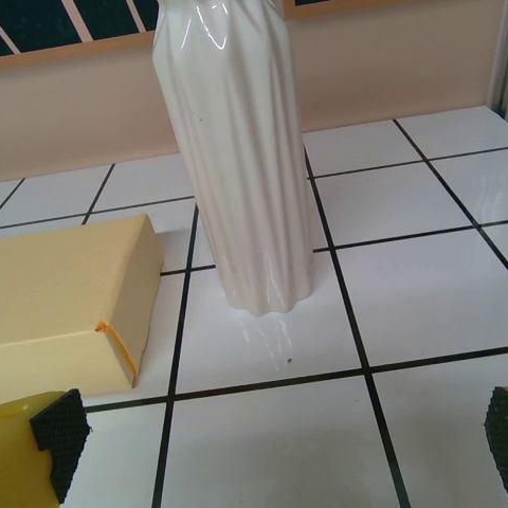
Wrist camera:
### Is the yellow box at (34, 297) found on the right side of the jaws from the camera's view?
No.

### Would the yellow box at (34, 297) remain out ahead of the end effector after it moves 300 mm forward?
No.

### How far does the arm still need to advance before the fingertips are even with the floor tiles at (435, 307) (mm)? Just the number.
129

### You're trying to reach the floor tiles at (435, 307). Move left or right?
right

